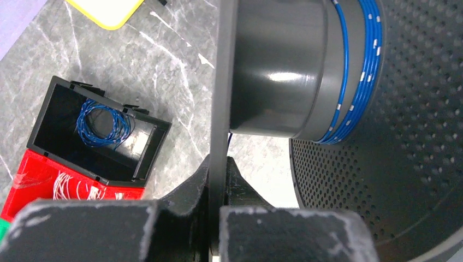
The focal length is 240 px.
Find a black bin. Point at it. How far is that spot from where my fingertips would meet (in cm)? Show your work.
Where the fingertips would meet: at (221, 160), depth ≈ 14.9 cm
Black bin: at (119, 166), depth ≈ 41.2 cm
Ahead = object depth - fingertip depth = 41.2 - 14.9 = 26.3 cm
Right of the fingertips ≈ -18.9 cm
Down from the fingertips ≈ 4.3 cm
Total distance = sqrt(ahead^2 + right^2 + down^2) = sqrt(26.3^2 + (-18.9)^2 + 4.3^2) = 32.7 cm
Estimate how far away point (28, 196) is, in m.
0.384
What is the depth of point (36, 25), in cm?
42.7
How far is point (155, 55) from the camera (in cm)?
41.6
